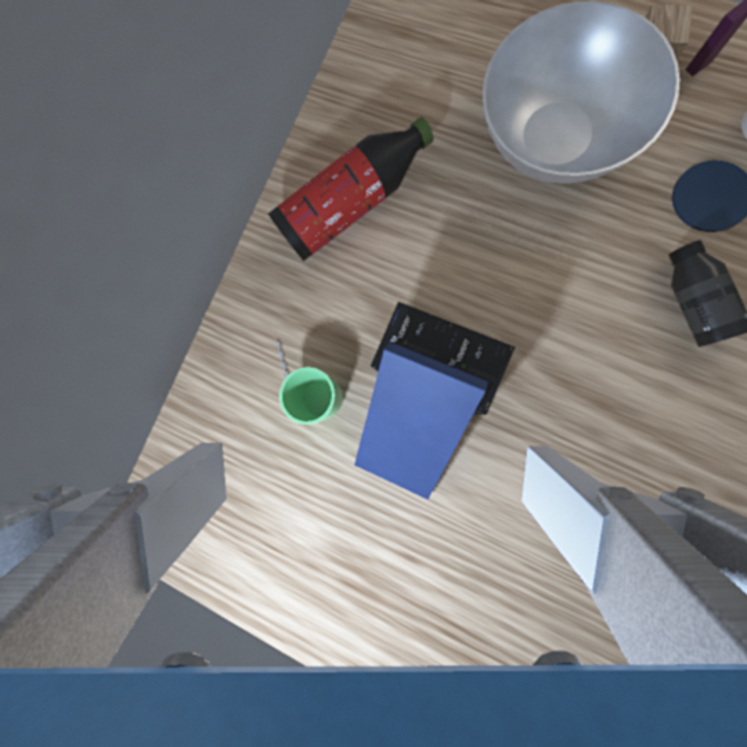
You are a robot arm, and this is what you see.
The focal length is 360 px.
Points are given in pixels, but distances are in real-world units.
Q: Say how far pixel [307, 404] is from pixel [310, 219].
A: 8.7 inches
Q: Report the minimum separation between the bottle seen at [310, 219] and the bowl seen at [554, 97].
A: 2.4 inches
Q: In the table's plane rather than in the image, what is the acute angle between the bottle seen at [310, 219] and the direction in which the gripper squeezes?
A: 36°
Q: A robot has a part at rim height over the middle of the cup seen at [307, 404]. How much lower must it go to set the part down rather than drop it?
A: 2.2 inches
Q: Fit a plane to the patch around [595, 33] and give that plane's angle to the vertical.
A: 25°
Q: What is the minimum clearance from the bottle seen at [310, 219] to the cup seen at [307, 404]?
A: 5.5 inches
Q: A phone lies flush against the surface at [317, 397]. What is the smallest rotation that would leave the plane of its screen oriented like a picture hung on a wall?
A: 90°
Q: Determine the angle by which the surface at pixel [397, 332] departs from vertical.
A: 90°
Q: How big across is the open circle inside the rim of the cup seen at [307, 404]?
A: 2.3 inches
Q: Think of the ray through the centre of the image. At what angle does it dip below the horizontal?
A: 79°
